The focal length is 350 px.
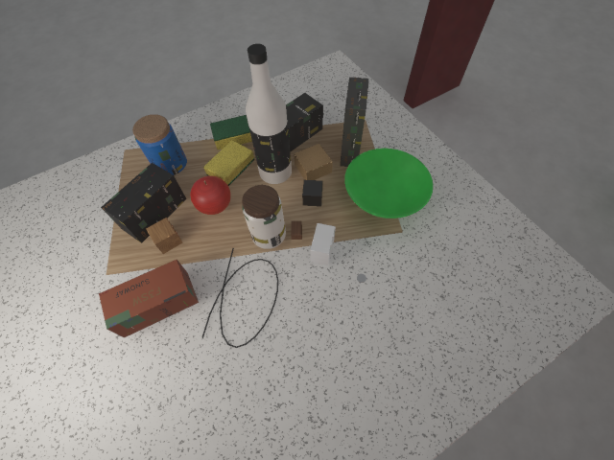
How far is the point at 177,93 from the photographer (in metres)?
1.928

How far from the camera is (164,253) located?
0.717 metres

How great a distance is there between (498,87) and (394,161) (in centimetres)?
151.2

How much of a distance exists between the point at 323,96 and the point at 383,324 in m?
0.622

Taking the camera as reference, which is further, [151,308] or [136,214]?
[136,214]

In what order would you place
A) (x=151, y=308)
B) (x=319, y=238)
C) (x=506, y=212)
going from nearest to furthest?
1. (x=151, y=308)
2. (x=319, y=238)
3. (x=506, y=212)

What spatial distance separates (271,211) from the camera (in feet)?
2.005

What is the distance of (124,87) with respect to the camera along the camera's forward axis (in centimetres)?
196.2

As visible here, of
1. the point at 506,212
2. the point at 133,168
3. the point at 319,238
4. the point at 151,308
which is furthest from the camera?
the point at 133,168

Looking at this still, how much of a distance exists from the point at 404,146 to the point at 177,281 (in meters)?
0.595

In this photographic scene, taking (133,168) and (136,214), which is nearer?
(136,214)

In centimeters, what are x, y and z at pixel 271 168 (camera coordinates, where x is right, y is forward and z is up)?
(-7.7, 75.3, 13.3)

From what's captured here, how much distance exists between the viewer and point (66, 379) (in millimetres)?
602

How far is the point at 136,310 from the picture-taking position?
1.951 ft

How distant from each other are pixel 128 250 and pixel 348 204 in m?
0.472

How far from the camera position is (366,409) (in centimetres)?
56.9

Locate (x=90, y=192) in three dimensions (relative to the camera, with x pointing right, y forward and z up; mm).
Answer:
(-494, 802, 86)

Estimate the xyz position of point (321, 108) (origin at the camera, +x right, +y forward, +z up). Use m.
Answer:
(0.035, 0.824, 0.284)

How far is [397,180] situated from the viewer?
791mm

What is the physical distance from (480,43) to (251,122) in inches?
80.42

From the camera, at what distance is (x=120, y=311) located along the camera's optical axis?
59.4 cm

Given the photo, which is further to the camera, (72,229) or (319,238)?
(72,229)

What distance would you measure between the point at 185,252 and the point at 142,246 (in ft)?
0.307
